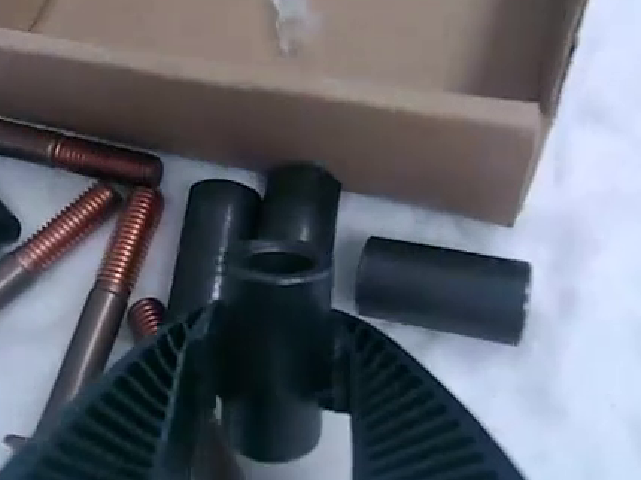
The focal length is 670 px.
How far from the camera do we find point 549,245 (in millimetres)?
155

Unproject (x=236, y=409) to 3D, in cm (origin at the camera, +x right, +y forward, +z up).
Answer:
(-1.5, 12.1, -3.0)

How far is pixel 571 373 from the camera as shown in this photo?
0.473 ft

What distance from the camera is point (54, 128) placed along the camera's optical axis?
0.596ft

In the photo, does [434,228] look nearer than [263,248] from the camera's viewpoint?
No

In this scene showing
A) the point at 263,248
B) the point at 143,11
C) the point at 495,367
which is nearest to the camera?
the point at 263,248

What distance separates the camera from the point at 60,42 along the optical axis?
144 millimetres

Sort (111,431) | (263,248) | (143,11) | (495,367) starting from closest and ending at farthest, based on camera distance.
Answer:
1. (111,431)
2. (263,248)
3. (495,367)
4. (143,11)

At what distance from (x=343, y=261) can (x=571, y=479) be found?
0.065 meters

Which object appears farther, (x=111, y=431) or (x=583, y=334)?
(x=583, y=334)

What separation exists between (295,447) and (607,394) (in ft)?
0.218

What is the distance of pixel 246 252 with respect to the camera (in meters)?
0.118

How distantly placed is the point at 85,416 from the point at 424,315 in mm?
71

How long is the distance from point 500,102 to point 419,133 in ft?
0.053

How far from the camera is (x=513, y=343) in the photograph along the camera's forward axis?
5.54 inches

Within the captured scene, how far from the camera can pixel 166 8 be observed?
0.194 meters

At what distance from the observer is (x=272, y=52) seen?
0.183m

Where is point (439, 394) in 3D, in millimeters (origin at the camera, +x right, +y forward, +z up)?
(18, 105, -24)

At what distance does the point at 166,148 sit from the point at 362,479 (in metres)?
0.110

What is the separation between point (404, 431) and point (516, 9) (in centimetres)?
12.8

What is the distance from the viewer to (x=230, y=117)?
14.7 centimetres

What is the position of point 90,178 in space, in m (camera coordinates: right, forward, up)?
(-0.061, 0.174, 0.016)

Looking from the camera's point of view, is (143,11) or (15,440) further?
(143,11)
